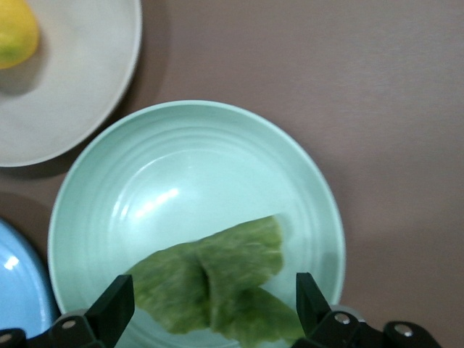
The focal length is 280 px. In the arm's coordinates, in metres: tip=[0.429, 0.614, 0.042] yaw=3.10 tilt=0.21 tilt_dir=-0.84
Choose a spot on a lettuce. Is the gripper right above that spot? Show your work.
Lettuce: pixel (218, 283)
Going straight down, the gripper lands at: (219, 270)
Offset right in the picture ~ -0.001 m
Offset up in the picture ~ -0.007 m
Picture right, in the arm's axes = (cos(yaw), sin(yaw)) = (cos(3.10), sin(3.10)) = (-0.999, 0.042)
Picture up, in the arm's axes = (-sin(yaw), cos(yaw)) = (-0.042, -0.999)
Move = offset right * picture right + offset up * picture up = -0.001 * (-0.999, 0.042) + (-0.007) * (-0.042, -0.999) = (0.001, 0.007) m
Goal = tip + move = (0.429, 0.614) + (0.001, 0.007) = (0.430, 0.621) m
Distance to move = sqrt(0.001**2 + 0.007**2) = 0.007 m
Lined up (within 0.02 m)? 0.007 < 0.02, so yes
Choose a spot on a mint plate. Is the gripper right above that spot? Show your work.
Mint plate: pixel (181, 167)
Going straight down, the gripper lands at: (219, 270)
Offset right in the picture ~ -0.030 m
Offset up in the picture ~ 0.067 m
Picture right, in the arm's axes = (cos(yaw), sin(yaw)) = (cos(3.10), sin(3.10)) = (-0.999, 0.042)
Picture up, in the arm's axes = (-sin(yaw), cos(yaw)) = (-0.042, -0.999)
Move = offset right * picture right + offset up * picture up = -0.030 * (-0.999, 0.042) + 0.067 * (-0.042, -0.999) = (0.027, -0.068) m
Goal = tip + move = (0.429, 0.614) + (0.027, -0.068) = (0.456, 0.546) m
Distance to move = sqrt(0.027**2 + (-0.068)**2) = 0.073 m
Lined up (within 0.02 m)? 0.073 >= 0.02, so no
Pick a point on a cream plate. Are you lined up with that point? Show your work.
Cream plate: pixel (79, 87)
Going straight down, the gripper lands at: (219, 270)
Offset right in the picture ~ -0.109 m
Offset up in the picture ~ 0.130 m
Picture right, in the arm's axes = (cos(yaw), sin(yaw)) = (cos(3.10), sin(3.10)) = (-0.999, 0.042)
Picture up, in the arm's axes = (-sin(yaw), cos(yaw)) = (-0.042, -0.999)
Move = offset right * picture right + offset up * picture up = -0.109 * (-0.999, 0.042) + 0.130 * (-0.042, -0.999) = (0.103, -0.134) m
Goal = tip + move = (0.429, 0.614) + (0.103, -0.134) = (0.532, 0.480) m
Distance to move = sqrt(0.103**2 + (-0.134)**2) = 0.169 m
Lined up (within 0.02 m)? 0.169 >= 0.02, so no
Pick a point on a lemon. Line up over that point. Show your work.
Lemon: pixel (16, 32)
Going straight down, the gripper lands at: (219, 270)
Offset right in the picture ~ -0.135 m
Offset up in the picture ~ 0.160 m
Picture right, in the arm's axes = (cos(yaw), sin(yaw)) = (cos(3.10), sin(3.10)) = (-0.999, 0.042)
Picture up, in the arm's axes = (-sin(yaw), cos(yaw)) = (-0.042, -0.999)
Move = offset right * picture right + offset up * picture up = -0.135 * (-0.999, 0.042) + 0.160 * (-0.042, -0.999) = (0.128, -0.166) m
Goal = tip + move = (0.429, 0.614) + (0.128, -0.166) = (0.557, 0.448) m
Distance to move = sqrt(0.128**2 + (-0.166)**2) = 0.210 m
Lined up before the move (within 0.02 m)? 0.210 >= 0.02, so no
